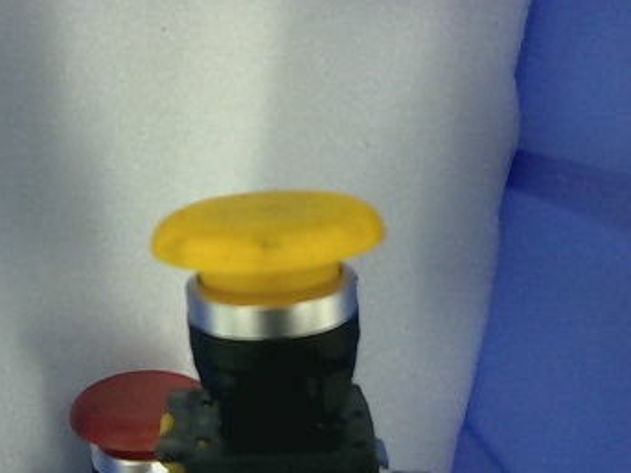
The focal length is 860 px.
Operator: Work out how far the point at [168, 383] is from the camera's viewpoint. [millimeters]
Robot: approx. 234 mm
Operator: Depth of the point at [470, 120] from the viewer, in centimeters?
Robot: approx. 24.7 cm
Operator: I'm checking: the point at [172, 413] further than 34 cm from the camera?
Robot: no
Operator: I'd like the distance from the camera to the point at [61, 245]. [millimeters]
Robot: approx. 234 mm
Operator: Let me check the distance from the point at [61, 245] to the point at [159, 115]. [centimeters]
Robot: approx. 4.6 cm
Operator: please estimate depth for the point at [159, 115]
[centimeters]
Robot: approx. 23.2 cm
